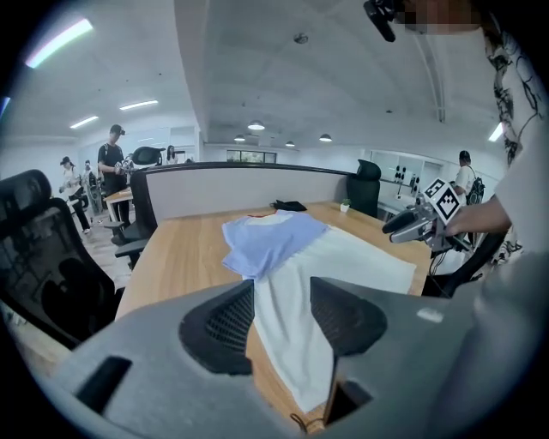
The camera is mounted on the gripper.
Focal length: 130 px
Q1. Next: the shirt @ (x=343, y=261) or pixel (x=307, y=133), which is closer to the camera?
A1. shirt @ (x=343, y=261)

Q2. How far back from the lens is pixel (x=196, y=168) in mm? Digits only.
A2. 529

Q3. What distance separates pixel (x=387, y=285) from the camera in mm? Digits only.
A3. 275

Q4. For this image, determine the depth of pixel (x=232, y=226). Use mm. Digits only.
A4. 501

Q5. Give me the direct distance from pixel (x=307, y=133) to pixel (x=196, y=168). Use mm. Digits only.
A5. 6747

Q6. distance camera pixel (x=377, y=269)
Use mm. Digits only.
A6. 334

Q7. What's the distance from my viewpoint to pixel (x=167, y=176) in mm? Digits only.
A7. 475

Q8. What depth does the camera see pixel (x=371, y=159) at in mm? Digits only.
A8. 4929

